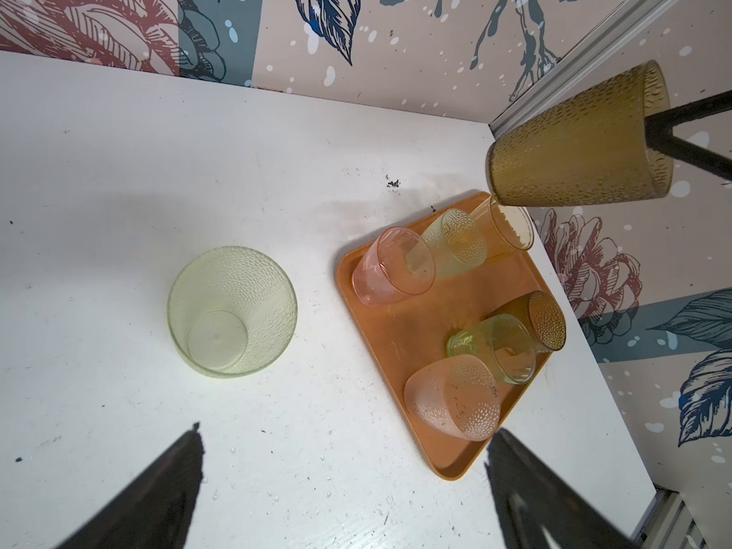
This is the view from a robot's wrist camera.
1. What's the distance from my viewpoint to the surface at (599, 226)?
Around 61.7 centimeters.
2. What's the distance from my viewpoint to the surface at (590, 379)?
Around 57.0 centimeters.
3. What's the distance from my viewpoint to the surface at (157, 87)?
Around 32.8 centimeters.
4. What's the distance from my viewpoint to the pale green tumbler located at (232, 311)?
Around 29.1 centimeters.
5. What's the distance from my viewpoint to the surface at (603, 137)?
Around 19.2 centimeters.
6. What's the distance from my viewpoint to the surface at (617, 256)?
Around 60.2 centimeters.
